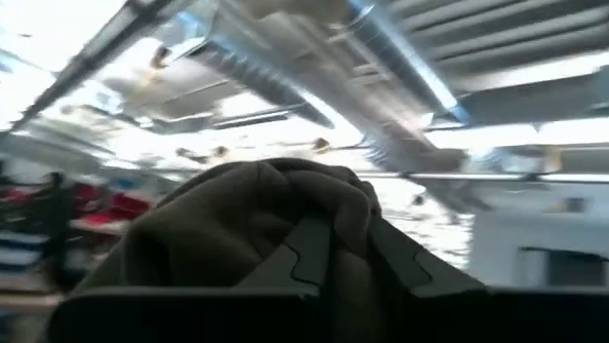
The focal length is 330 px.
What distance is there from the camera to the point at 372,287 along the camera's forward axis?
74mm

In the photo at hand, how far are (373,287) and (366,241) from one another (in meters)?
0.010

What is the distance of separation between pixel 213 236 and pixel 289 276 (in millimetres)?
35

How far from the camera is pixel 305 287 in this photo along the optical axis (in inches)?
2.22

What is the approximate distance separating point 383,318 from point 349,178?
0.136ft

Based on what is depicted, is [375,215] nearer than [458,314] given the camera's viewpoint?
No

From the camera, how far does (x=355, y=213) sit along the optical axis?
3.51 inches

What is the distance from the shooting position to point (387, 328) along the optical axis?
6.8cm

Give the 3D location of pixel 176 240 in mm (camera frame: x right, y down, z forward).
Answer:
(-33, 18, 87)

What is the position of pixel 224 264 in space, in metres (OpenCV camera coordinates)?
(-0.021, 0.024, 0.086)

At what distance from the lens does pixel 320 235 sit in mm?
78

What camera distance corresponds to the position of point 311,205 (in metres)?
0.094

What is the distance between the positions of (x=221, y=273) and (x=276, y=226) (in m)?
0.019

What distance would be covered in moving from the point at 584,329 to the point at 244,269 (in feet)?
0.226

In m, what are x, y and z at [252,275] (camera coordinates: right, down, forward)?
(-0.010, 0.019, 0.062)

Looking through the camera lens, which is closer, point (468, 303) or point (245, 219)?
point (468, 303)

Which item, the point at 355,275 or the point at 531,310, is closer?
the point at 531,310

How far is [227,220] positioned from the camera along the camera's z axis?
3.61 inches

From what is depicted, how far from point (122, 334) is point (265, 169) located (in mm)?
63

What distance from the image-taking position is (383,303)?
0.228ft

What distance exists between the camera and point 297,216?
0.094m
